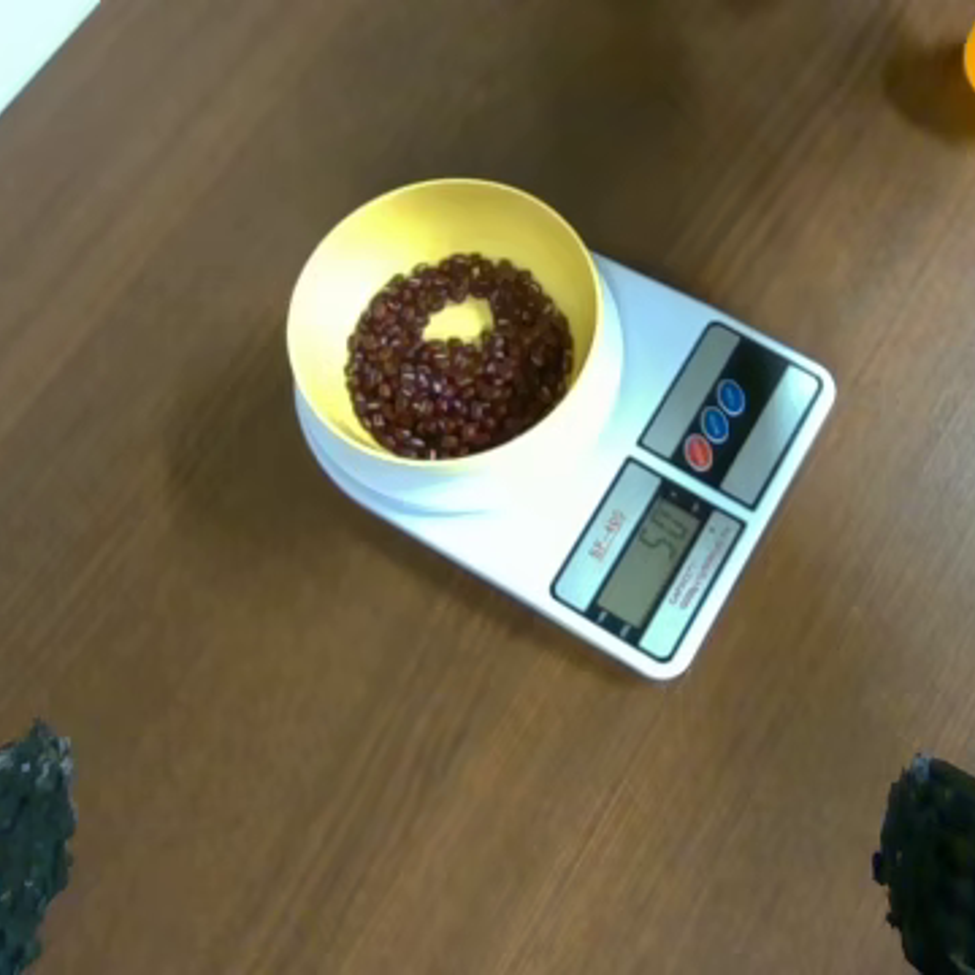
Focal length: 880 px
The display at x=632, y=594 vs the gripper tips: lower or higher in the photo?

In the photo, the display at x=632, y=594 appears higher than the gripper tips.

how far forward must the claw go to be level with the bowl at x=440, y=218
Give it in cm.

It's 30.2 centimeters.

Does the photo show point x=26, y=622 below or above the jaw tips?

Point x=26, y=622 appears above the jaw tips in the photo.

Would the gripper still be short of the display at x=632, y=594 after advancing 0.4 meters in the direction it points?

no

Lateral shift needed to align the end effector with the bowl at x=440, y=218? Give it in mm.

About 22 millimeters left, I think.

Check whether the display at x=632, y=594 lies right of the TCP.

yes

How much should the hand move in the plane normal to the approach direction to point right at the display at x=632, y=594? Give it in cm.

Move 5.6 centimeters right and 12.1 centimeters down.

